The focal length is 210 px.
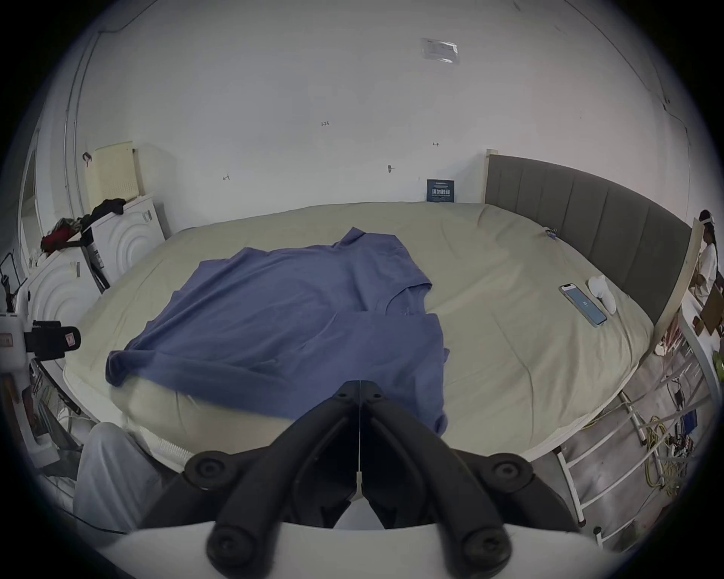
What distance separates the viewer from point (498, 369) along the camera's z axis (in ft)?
0.815

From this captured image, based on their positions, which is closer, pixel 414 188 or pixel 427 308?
pixel 427 308

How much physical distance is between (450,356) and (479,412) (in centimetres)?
9.1

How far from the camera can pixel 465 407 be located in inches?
8.41

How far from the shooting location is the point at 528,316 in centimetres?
32.3

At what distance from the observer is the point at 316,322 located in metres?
0.347

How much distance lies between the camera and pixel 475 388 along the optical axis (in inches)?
9.12

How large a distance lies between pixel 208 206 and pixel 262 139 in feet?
1.849

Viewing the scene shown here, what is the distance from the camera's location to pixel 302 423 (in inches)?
2.64

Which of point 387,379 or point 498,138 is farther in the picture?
point 498,138

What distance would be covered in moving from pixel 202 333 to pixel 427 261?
19.99 inches

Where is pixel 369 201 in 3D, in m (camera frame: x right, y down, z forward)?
(0.042, -0.514, 1.170)

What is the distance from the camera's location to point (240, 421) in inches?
8.22

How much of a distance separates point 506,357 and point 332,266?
397mm

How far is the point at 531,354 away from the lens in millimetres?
257

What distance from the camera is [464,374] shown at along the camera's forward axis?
25.2cm

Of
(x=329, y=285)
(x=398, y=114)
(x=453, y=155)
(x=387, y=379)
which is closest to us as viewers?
(x=387, y=379)

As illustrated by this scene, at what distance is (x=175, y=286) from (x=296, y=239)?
0.410 metres

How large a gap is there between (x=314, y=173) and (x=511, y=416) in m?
1.269

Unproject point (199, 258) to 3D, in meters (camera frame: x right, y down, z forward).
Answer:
(-0.577, -0.111, 0.612)

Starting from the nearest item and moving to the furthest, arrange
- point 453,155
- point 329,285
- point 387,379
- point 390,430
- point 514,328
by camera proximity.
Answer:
point 390,430
point 387,379
point 514,328
point 329,285
point 453,155

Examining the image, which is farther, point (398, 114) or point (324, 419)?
point (398, 114)

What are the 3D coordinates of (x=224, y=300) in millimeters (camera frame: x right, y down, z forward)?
(-301, 22, 405)
